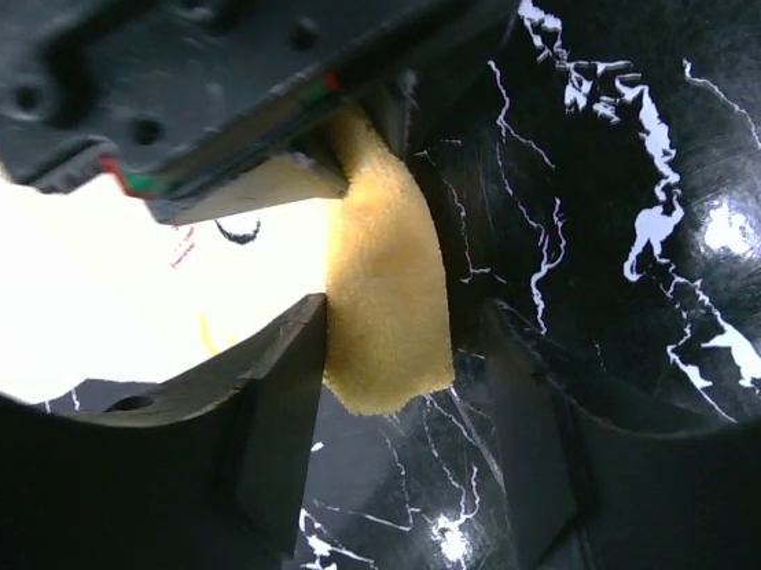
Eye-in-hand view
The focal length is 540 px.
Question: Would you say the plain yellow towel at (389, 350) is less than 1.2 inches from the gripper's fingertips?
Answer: Yep.

